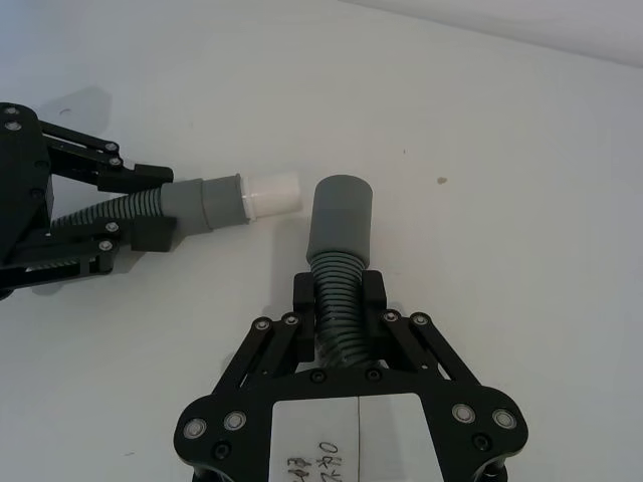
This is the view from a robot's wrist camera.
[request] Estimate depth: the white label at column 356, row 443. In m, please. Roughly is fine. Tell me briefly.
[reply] 0.09 m from the camera.
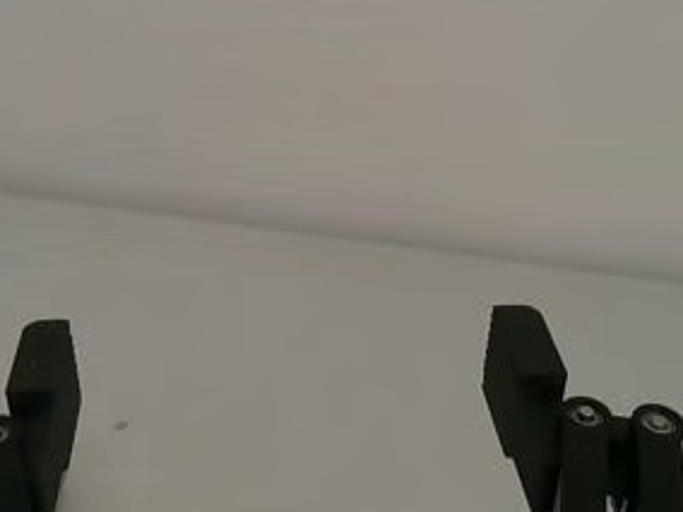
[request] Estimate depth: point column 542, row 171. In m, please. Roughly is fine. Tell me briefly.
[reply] 0.44 m from the camera.
